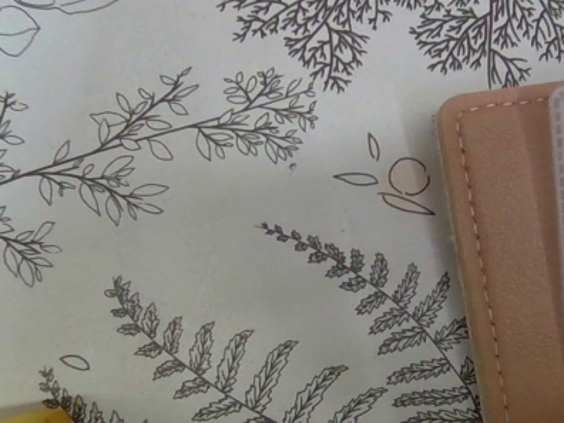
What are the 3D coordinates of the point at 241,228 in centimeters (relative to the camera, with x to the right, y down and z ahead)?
(-0.7, 0.3, 10.2)

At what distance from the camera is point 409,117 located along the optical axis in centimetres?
10.2

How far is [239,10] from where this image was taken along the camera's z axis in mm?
108

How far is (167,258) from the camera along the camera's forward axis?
0.336ft

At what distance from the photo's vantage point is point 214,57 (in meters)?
0.107

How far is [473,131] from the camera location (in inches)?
3.70

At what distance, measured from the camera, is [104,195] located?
0.343 ft

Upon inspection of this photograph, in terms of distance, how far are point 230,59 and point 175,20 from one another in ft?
0.042

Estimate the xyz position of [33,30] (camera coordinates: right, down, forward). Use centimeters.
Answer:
(-4.6, -3.4, 11.0)

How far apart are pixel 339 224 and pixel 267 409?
0.116 ft

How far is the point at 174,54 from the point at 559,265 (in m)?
0.080

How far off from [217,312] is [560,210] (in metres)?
0.063

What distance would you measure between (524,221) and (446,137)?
0.065 feet

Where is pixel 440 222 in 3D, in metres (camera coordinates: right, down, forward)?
(0.029, 0.002, 0.099)

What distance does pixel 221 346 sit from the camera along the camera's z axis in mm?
99

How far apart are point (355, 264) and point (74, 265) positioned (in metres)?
0.050

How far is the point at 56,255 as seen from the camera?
10.4 cm

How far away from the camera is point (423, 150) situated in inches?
3.99
